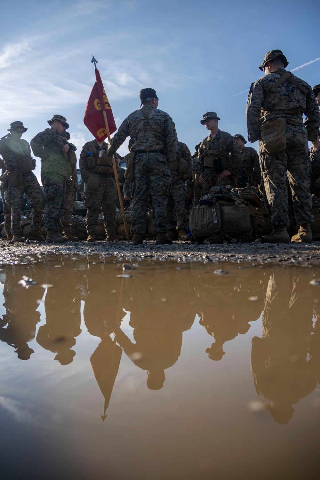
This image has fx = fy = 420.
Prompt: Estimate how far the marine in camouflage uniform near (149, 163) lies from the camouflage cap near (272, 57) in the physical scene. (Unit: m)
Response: 1.50 m

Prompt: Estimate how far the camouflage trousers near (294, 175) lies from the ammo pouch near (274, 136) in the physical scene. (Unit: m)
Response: 0.43 m

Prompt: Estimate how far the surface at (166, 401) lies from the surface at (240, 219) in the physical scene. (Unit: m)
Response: 2.81 m

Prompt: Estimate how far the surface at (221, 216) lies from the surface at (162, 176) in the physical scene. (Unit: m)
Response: 0.79 m

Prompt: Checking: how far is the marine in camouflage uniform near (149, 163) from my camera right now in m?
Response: 4.29 m

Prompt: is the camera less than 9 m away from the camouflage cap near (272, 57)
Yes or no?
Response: yes

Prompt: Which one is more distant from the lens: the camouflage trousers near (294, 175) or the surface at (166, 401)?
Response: the camouflage trousers near (294, 175)

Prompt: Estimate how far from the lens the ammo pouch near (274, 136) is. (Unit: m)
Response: 3.53 m

